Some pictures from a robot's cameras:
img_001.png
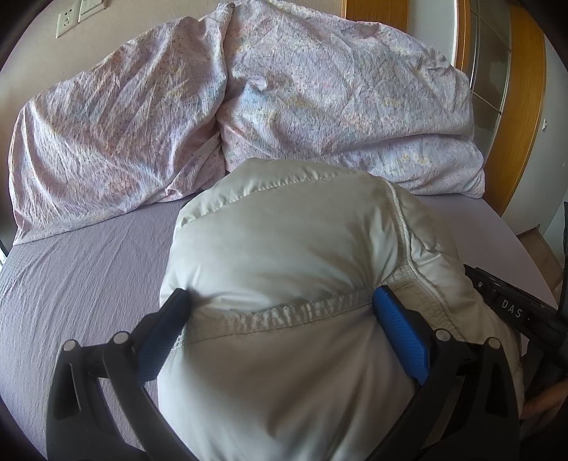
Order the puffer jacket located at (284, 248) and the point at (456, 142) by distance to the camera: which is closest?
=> puffer jacket located at (284, 248)
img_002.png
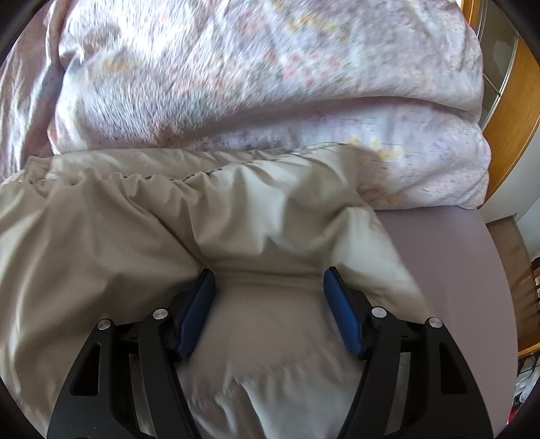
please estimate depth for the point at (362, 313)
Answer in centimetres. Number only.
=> 7.2
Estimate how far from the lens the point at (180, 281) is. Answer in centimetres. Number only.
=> 9.3
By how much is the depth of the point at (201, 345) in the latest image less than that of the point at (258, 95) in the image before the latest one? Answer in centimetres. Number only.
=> 18.3
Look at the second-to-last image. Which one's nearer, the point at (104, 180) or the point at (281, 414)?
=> point at (281, 414)
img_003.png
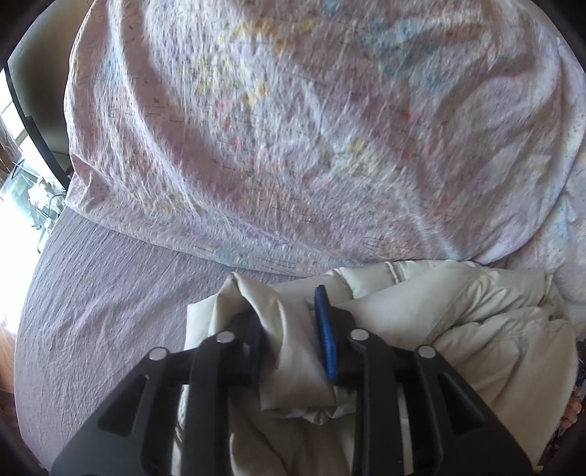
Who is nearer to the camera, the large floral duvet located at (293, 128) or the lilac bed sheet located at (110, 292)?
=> large floral duvet
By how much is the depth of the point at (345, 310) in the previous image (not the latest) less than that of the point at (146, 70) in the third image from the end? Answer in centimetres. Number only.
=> 12.5
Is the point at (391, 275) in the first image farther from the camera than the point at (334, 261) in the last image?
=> no
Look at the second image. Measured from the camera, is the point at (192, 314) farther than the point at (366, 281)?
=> no
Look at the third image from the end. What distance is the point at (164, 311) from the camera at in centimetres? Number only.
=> 8.7
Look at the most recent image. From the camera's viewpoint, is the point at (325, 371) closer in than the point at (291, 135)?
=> yes
